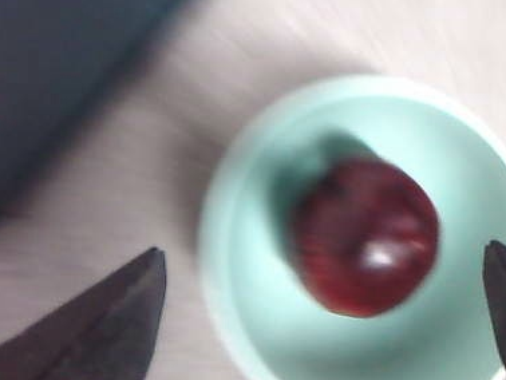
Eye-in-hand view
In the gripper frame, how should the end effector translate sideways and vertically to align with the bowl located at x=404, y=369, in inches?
right 1.1 in, then down 4.1 in
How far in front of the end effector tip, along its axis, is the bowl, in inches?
around 3.2 in
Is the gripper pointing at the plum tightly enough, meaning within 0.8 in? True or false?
false
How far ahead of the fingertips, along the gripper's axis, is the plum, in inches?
around 3.1 in
